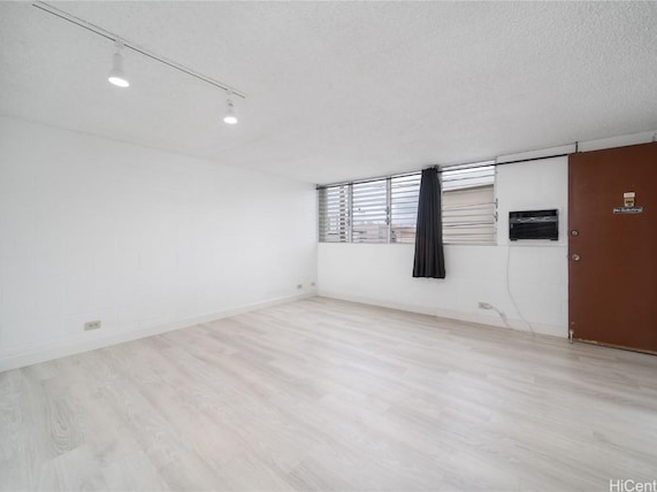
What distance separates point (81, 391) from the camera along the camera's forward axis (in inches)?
90.4

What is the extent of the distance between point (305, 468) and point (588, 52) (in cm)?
296

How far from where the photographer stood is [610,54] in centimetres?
165

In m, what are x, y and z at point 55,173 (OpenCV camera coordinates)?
(-2.83, -0.76, 2.93)

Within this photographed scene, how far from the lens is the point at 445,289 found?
4255 millimetres

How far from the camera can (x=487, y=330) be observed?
12.0ft

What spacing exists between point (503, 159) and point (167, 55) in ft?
13.0

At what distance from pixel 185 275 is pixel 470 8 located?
409 cm

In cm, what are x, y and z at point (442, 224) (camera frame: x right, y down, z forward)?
(181, -33, 427)

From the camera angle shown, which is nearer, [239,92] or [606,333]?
[239,92]

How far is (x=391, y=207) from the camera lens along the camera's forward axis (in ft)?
16.2

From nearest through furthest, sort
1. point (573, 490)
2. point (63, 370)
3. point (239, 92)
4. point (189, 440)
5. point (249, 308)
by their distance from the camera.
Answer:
point (573, 490), point (189, 440), point (239, 92), point (63, 370), point (249, 308)

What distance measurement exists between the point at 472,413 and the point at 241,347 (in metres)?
2.36

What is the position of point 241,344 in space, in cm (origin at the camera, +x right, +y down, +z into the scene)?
(-102, 116, 325)

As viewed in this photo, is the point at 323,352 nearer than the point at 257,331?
Yes

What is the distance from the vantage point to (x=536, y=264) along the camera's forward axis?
138 inches

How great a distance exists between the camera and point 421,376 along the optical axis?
245 cm

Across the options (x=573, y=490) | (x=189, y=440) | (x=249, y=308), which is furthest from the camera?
(x=249, y=308)

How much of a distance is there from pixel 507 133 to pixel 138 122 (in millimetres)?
3884

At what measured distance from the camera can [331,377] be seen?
2.46 meters

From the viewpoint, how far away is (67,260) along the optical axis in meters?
3.01

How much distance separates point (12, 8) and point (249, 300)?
3.93 metres
